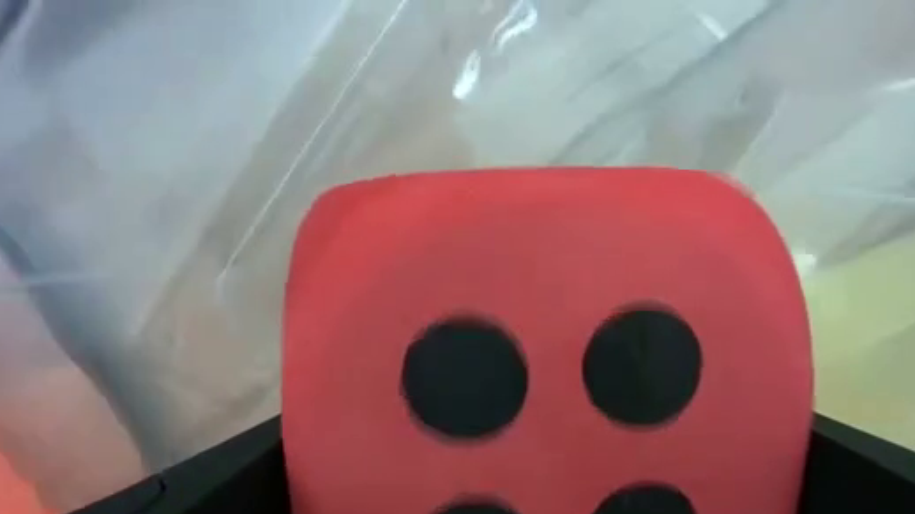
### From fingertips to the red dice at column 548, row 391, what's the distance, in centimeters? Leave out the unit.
3.4

